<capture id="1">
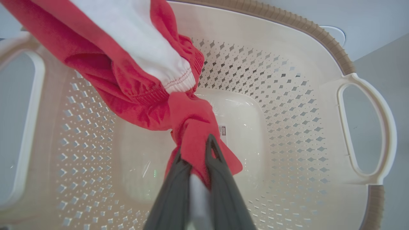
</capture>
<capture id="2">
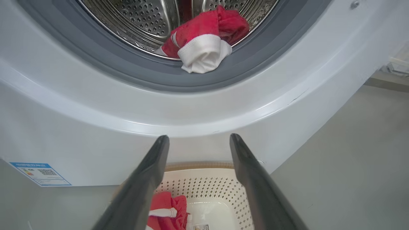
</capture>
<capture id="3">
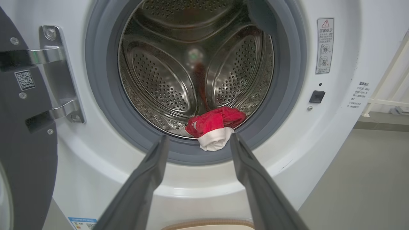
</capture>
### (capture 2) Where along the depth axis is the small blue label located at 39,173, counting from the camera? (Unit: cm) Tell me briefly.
Roughly 29.4 cm.

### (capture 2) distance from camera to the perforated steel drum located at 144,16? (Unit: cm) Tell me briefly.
Roughly 45.0 cm from the viewpoint.

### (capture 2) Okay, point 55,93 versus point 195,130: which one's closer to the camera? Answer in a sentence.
Point 55,93 is closer to the camera.

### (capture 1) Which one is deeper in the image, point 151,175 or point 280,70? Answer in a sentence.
Point 151,175 is deeper.

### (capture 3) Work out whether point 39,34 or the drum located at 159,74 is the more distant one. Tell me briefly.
the drum located at 159,74

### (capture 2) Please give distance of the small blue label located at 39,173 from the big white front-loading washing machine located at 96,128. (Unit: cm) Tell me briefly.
Just about 20.4 cm.

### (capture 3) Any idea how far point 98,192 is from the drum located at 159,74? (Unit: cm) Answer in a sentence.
It comes to 43.3 cm.

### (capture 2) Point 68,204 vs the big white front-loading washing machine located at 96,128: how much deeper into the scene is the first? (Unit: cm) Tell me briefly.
Just about 12.5 cm.

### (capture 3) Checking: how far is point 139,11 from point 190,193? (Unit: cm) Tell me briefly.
55.8 cm or so.

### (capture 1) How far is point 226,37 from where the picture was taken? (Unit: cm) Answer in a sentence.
Point 226,37 sits about 19.7 cm away.

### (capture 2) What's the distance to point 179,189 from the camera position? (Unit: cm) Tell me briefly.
Looks like 37.5 cm.

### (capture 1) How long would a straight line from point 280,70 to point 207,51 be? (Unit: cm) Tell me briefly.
~10.1 cm

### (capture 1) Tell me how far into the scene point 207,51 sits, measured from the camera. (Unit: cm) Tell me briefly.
Approximately 21.7 cm.

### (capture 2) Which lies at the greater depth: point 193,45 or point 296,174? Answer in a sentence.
That would be point 296,174.

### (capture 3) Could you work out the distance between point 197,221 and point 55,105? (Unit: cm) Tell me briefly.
roughly 38.0 cm

